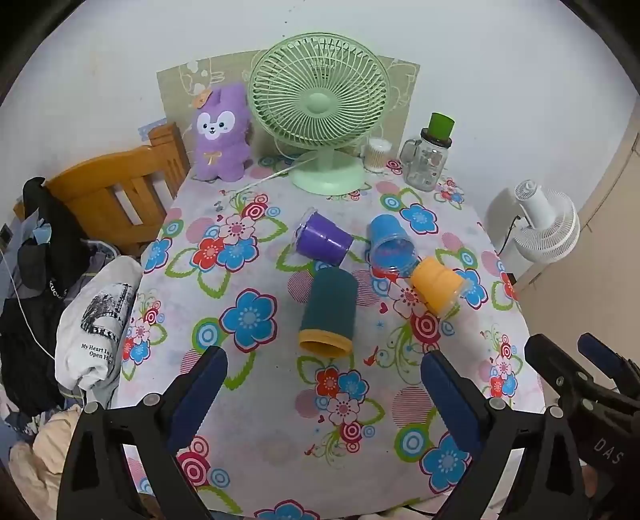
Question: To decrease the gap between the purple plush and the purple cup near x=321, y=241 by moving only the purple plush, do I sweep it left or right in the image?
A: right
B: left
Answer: A

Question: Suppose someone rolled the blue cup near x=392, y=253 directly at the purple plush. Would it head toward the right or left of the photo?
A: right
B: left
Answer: B

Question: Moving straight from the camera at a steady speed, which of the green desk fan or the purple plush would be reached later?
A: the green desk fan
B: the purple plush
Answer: B

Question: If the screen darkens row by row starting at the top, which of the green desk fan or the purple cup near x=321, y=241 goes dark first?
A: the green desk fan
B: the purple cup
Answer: A

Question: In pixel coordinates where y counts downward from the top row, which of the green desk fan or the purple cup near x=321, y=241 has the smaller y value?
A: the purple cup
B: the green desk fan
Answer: B

